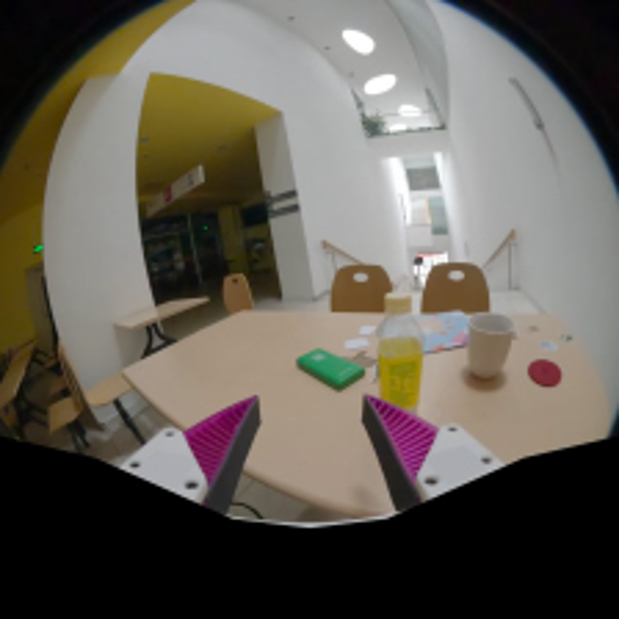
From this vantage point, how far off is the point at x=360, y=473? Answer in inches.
Approximately 8.7 in
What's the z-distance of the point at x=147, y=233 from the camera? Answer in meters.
Approximately 6.186 m
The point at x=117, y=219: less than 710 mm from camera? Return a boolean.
False
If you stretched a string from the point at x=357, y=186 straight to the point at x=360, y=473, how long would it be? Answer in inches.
Approximately 221.2 in
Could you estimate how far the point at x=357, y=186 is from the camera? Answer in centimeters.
Approximately 489.6 cm
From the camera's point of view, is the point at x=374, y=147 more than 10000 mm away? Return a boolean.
False
